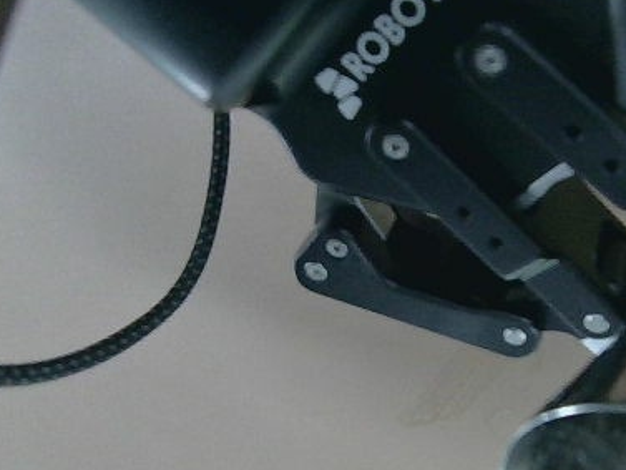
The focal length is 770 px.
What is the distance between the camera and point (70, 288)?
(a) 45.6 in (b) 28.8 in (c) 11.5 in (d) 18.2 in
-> b
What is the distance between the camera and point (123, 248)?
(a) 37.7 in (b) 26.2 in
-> b
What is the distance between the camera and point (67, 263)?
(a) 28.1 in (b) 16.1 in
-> a
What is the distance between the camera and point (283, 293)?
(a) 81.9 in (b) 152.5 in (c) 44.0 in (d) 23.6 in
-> d
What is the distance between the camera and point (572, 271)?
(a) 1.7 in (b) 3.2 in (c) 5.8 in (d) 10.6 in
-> c
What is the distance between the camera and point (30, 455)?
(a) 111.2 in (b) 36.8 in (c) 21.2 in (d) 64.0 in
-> b
